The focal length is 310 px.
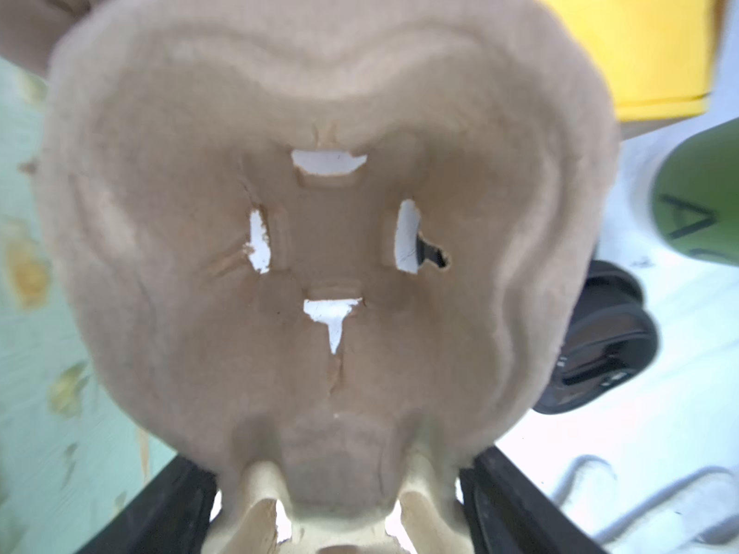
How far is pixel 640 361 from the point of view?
0.586 ft

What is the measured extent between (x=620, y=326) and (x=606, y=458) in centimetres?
11.0

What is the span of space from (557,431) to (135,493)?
0.781 ft

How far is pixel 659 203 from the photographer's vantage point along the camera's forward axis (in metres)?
0.189

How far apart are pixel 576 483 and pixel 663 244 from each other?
148 millimetres

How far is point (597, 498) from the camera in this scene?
216 mm

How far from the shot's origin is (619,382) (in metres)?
0.187

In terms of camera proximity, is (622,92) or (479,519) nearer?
(479,519)

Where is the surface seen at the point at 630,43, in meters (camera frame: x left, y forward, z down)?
(-0.106, 0.139, -0.090)

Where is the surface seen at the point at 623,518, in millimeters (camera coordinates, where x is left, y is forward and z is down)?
(-163, 227, 147)

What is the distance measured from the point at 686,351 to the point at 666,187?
10.1cm

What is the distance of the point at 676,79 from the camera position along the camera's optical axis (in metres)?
0.141

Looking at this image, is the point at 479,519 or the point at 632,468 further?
the point at 632,468

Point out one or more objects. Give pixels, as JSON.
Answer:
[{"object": "coffee cup", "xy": [723, 192]}, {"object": "carrier", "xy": [329, 240]}]

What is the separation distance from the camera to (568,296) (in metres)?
0.063

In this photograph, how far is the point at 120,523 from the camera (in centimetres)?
5.8

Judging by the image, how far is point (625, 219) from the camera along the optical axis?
0.206 m

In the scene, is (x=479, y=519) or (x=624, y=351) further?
(x=624, y=351)
